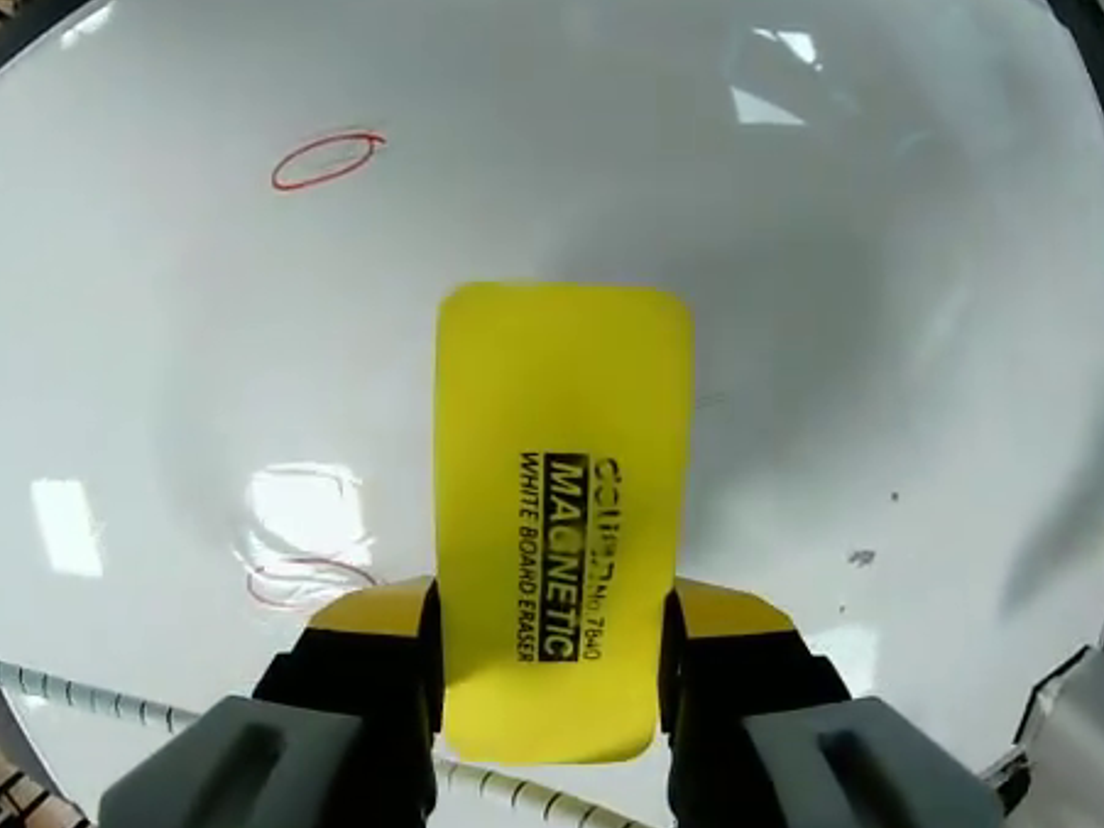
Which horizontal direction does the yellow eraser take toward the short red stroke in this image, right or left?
Left
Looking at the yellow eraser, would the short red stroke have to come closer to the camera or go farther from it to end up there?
Closer
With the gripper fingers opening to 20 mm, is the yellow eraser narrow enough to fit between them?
No
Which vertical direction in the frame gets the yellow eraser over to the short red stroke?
Up
